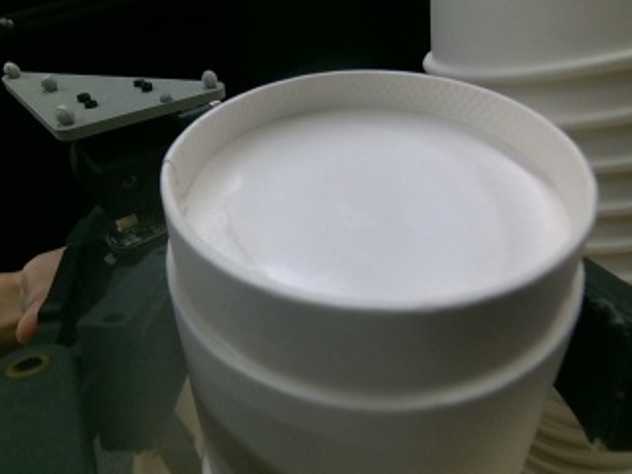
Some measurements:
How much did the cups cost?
The photo doesn't show what the cups cost.
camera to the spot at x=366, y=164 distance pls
0.079 m
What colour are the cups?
White
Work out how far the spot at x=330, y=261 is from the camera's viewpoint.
0.065 m
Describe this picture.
Stacked white cups stand close to the camera, with another white stack behind them, a grey triangular plate with small round markers to the left, and part of a hand at the left edge.
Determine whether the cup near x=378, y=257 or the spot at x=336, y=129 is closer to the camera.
the cup near x=378, y=257
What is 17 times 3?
It's 51
